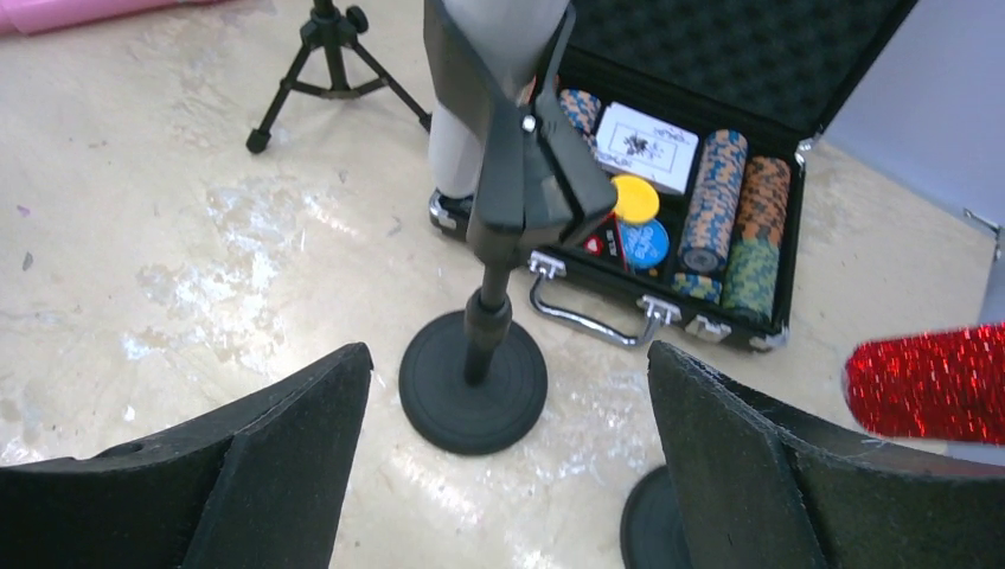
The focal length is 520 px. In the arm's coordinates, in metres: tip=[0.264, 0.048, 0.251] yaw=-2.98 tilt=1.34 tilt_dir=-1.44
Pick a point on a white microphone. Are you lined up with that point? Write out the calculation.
White microphone: at (455, 157)
Going straight down, the gripper lands at: (464, 501)
Error right in the picture: about -0.019 m
Error up in the picture: about 0.113 m
Picture right, in the arm's axes = (cos(yaw), sin(yaw)) = (cos(-2.98), sin(-2.98)) = (-0.987, -0.161)
Picture up, in the arm's axes = (-sin(yaw), cos(yaw)) = (0.161, -0.987)
Move = error right * picture right + error up * picture up = -0.019 * (-0.987, -0.161) + 0.113 * (0.161, -0.987) = (0.037, -0.108) m
Target = tip + move = (0.264, 0.048) + (0.037, -0.108) = (0.301, -0.060) m
Distance to move = sqrt(0.037^2 + (-0.108)^2) = 0.114 m
Lined up (within 0.02 m)? 0.114 >= 0.02, so no
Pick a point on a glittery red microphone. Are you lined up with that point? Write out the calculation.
Glittery red microphone: at (929, 382)
Going straight down, the gripper lands at: (464, 501)
Error right in the picture: about 0.142 m
Error up in the picture: about 0.005 m
Picture right, in the arm's axes = (cos(yaw), sin(yaw)) = (cos(-2.98), sin(-2.98)) = (-0.987, -0.161)
Picture up, in the arm's axes = (-sin(yaw), cos(yaw)) = (0.161, -0.987)
Move = error right * picture right + error up * picture up = 0.142 * (-0.987, -0.161) + 0.005 * (0.161, -0.987) = (-0.139, -0.028) m
Target = tip + move = (0.264, 0.048) + (-0.139, -0.028) = (0.125, 0.020) m
Distance to move = sqrt((-0.139)^2 + (-0.028)^2) = 0.142 m
Lined up (within 0.02 m)? 0.142 >= 0.02, so no
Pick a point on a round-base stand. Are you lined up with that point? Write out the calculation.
Round-base stand: at (474, 379)
Going straight down, the gripper lands at: (464, 501)
Error right in the picture: about 0.002 m
Error up in the picture: about 0.076 m
Picture right, in the arm's axes = (cos(yaw), sin(yaw)) = (cos(-2.98), sin(-2.98)) = (-0.987, -0.161)
Picture up, in the arm's axes = (-sin(yaw), cos(yaw)) = (0.161, -0.987)
Move = error right * picture right + error up * picture up = 0.002 * (-0.987, -0.161) + 0.076 * (0.161, -0.987) = (0.010, -0.075) m
Target = tip + move = (0.264, 0.048) + (0.010, -0.075) = (0.274, -0.027) m
Distance to move = sqrt(0.010^2 + (-0.075)^2) = 0.076 m
Lined up (within 0.02 m)? 0.076 >= 0.02, so no
